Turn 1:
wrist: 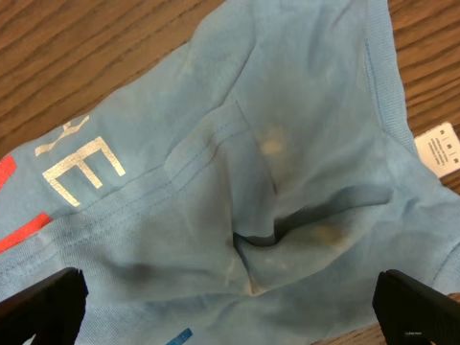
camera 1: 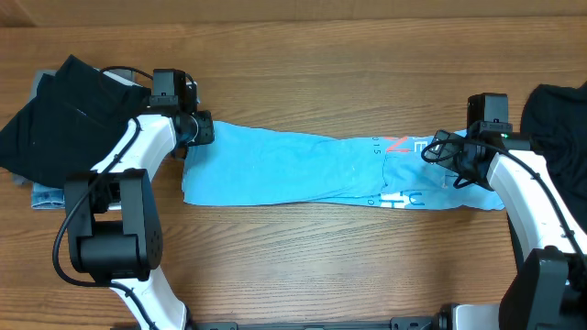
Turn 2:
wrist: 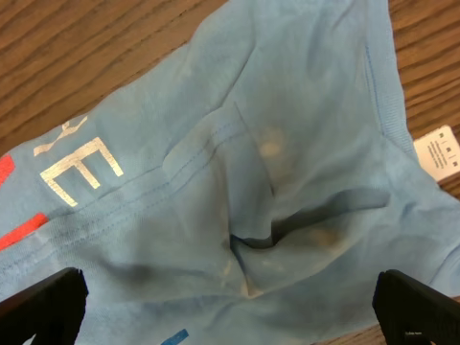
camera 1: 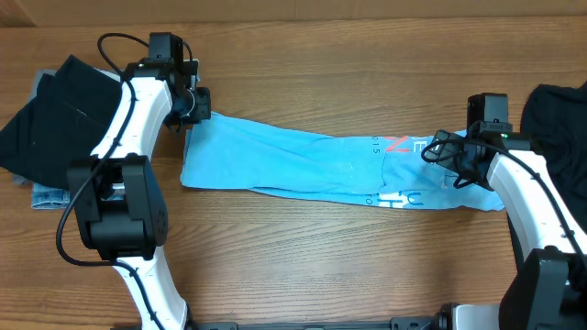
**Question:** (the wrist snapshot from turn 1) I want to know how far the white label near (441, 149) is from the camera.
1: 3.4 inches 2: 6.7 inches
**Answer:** 2

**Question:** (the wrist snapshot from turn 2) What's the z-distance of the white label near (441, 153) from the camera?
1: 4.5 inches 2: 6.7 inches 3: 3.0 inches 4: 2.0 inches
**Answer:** 2

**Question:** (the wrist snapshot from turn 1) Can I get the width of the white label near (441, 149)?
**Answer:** 0.9 inches

